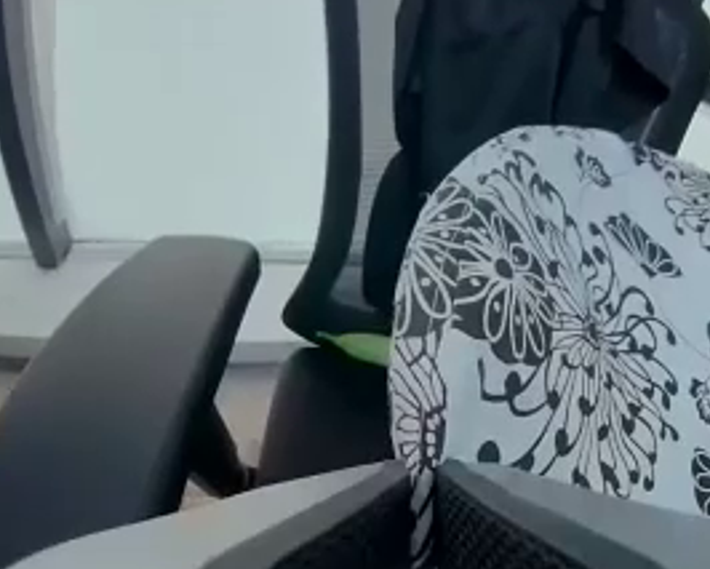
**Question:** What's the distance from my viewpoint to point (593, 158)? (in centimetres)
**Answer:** 19

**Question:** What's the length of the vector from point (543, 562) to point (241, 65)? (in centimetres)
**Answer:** 90

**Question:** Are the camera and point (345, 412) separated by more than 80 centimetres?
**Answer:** no

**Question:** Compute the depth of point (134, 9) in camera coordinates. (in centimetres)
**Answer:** 66

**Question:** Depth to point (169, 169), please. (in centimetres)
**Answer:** 90

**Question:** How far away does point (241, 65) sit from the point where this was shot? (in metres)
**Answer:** 0.76

